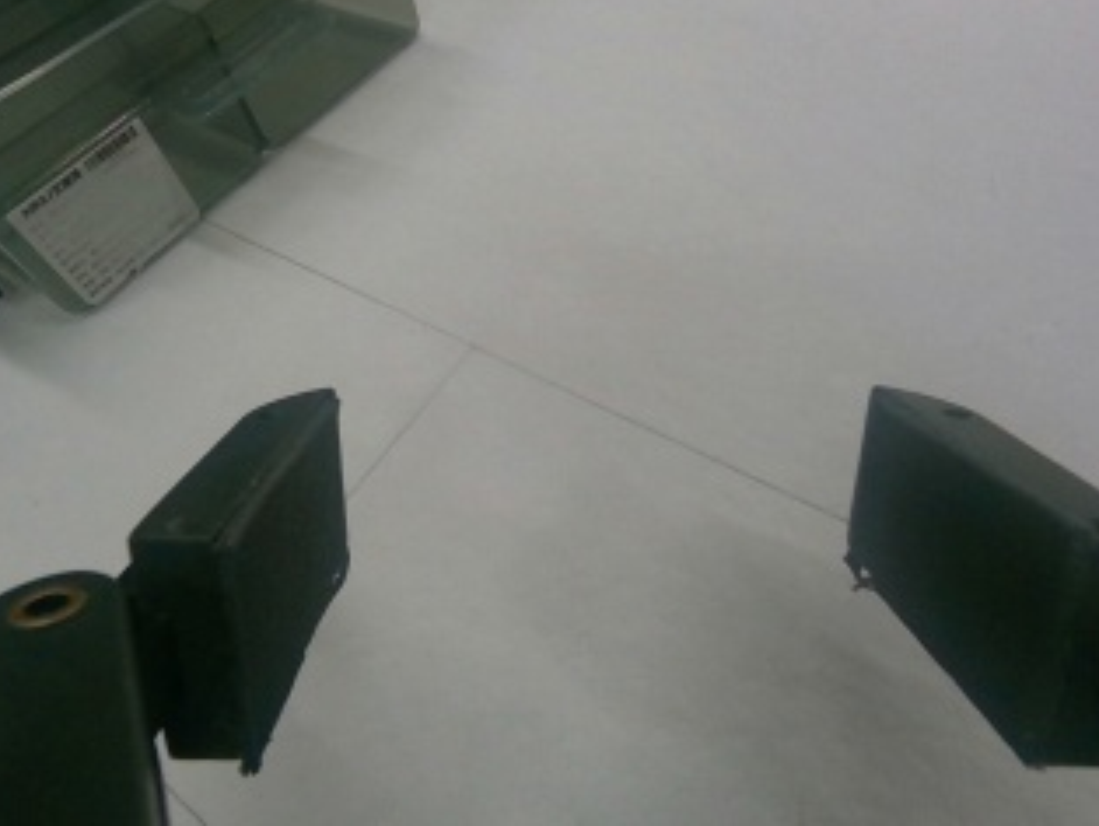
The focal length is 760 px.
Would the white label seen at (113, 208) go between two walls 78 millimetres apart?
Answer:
Yes.
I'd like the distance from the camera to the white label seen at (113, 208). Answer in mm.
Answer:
169
